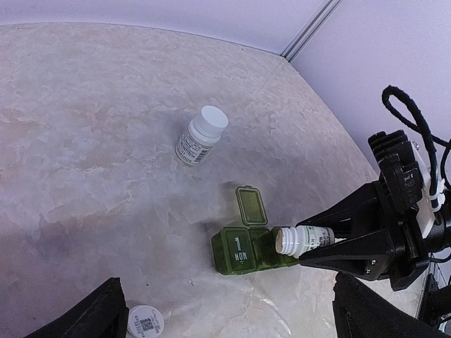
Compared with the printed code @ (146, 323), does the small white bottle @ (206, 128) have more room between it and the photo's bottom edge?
yes
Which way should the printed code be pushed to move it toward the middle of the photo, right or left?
right
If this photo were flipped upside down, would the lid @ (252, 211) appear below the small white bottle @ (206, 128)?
no
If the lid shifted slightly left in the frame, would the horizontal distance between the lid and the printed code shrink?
yes
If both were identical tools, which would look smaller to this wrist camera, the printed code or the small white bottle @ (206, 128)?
the small white bottle
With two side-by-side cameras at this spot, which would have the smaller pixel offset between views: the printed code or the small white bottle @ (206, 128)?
the small white bottle
